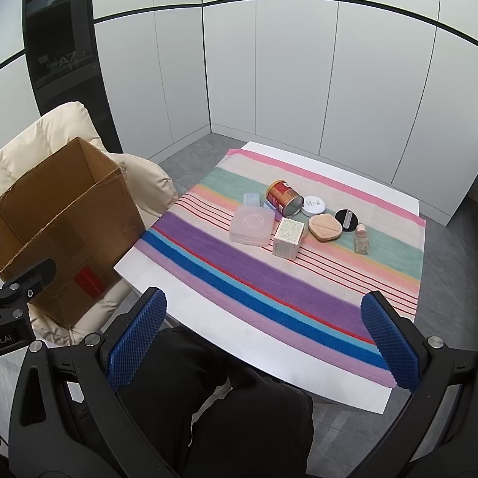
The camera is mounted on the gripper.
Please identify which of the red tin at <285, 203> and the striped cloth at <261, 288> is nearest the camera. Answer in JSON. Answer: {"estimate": "striped cloth"}
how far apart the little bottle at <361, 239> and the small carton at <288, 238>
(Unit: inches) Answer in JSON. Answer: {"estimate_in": 6.3}
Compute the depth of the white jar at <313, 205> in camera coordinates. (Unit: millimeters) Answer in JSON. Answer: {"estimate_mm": 499}
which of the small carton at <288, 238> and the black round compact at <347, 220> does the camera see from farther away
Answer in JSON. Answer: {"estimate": "black round compact"}
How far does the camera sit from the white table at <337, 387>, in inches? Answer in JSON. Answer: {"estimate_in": 10.6}
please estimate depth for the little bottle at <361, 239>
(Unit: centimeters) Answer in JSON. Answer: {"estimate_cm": 43.8}
